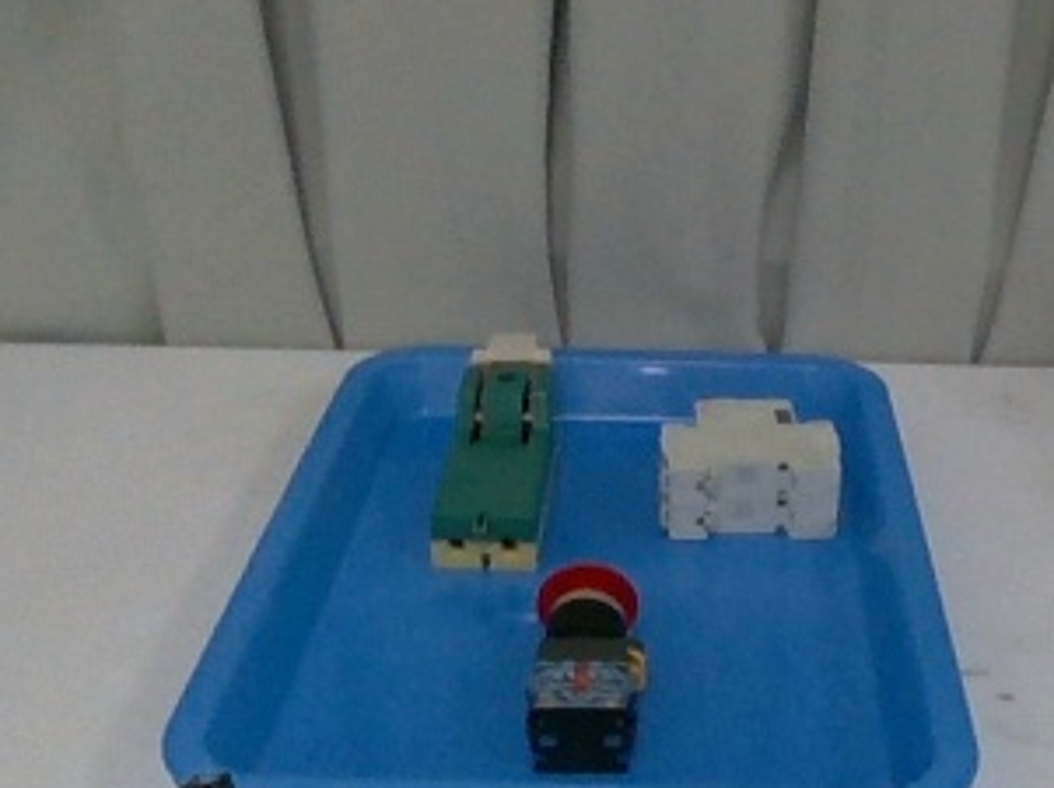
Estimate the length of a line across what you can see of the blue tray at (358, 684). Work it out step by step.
Physical span ≈ 26.2 cm
Opposite edges: (244, 580), (937, 601)
Span in pixels = √((937 − 244)² + (601 − 580)²) = 693 px
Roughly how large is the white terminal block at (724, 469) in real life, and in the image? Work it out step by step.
Physical span ≈ 7.5 cm
Opposite edges: (663, 469), (838, 469)
Span in pixels = 838 − 663 = 175 px
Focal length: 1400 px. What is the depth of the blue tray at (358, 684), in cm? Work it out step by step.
Distance from the camera = focal length × physical span / span in pixels = 1400 × 26.2 / 693 = 52.9 cm
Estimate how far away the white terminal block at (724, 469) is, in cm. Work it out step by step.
Distance from the camera = focal length × physical span / span in pixels = 1400 × 7.5 / 175 = 60.0 cm
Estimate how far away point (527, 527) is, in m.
0.58
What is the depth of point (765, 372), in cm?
69.3
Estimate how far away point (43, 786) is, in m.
0.48
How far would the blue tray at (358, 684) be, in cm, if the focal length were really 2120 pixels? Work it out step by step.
Distance from the camera = focal length × physical span / span in pixels = 2120 × 26.2 / 693 = 80.2 cm
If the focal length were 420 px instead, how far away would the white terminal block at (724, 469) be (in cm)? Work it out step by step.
Distance from the camera = focal length × physical span / span in pixels = 420 × 7.5 / 175 = 18.0 cm
